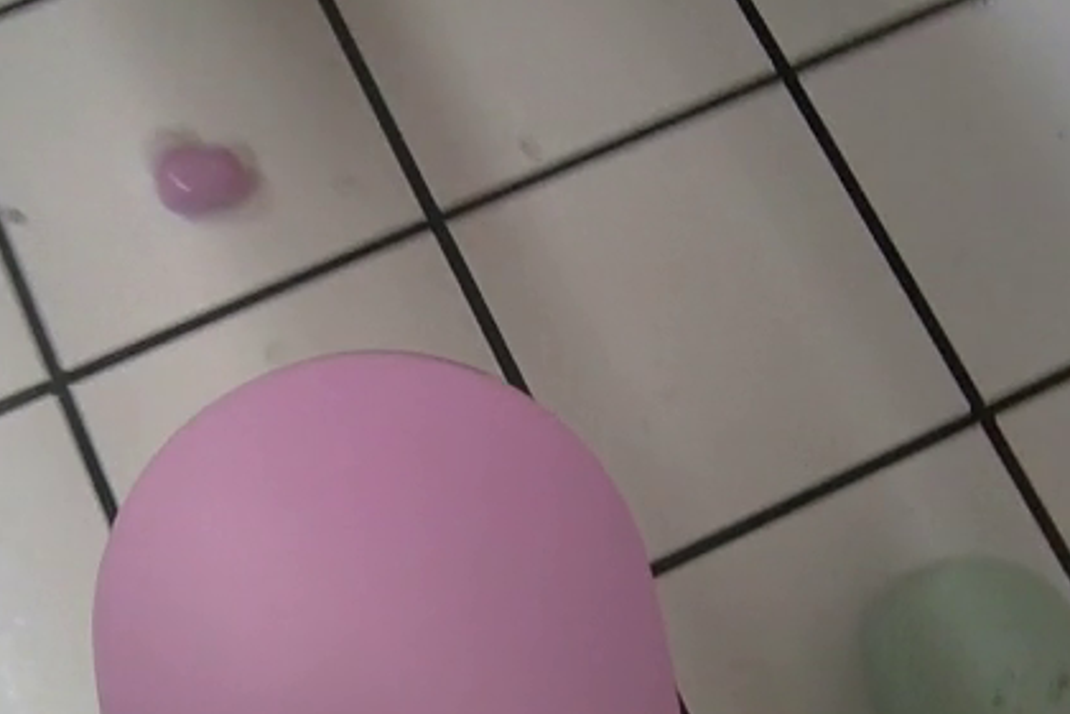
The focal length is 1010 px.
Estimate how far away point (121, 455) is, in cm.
23.8
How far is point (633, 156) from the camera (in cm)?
25.4
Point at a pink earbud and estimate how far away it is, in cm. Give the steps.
Pixel: (202, 177)
Opposite edges: (157, 191), (246, 161)
Size in pixels = √((246 − 157)² + (191 − 161)²) = 94 px
Actual size ≈ 2.3 cm
Depth = focal length × actual size / size in pixels = 1010 × 2.3 / 94 = 24.7 cm
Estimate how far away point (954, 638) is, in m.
0.21
